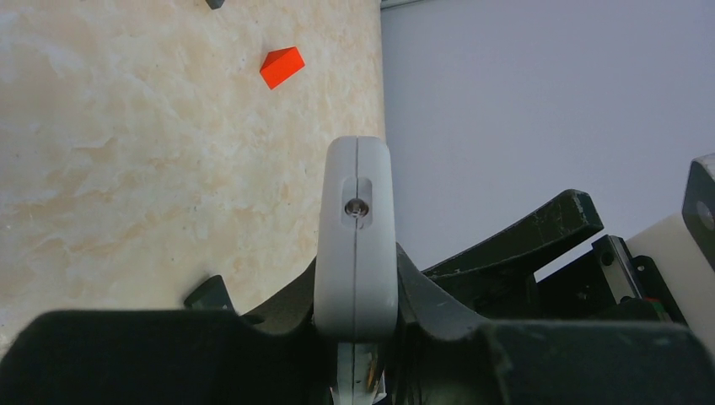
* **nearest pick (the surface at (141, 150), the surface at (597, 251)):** the surface at (597, 251)
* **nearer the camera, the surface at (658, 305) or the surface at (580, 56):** the surface at (658, 305)
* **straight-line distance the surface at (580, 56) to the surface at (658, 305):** 76 cm
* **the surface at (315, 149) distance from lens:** 50 cm
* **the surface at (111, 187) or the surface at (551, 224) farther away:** the surface at (111, 187)
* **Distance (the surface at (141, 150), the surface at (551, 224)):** 26 cm
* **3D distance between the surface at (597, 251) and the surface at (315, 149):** 39 cm
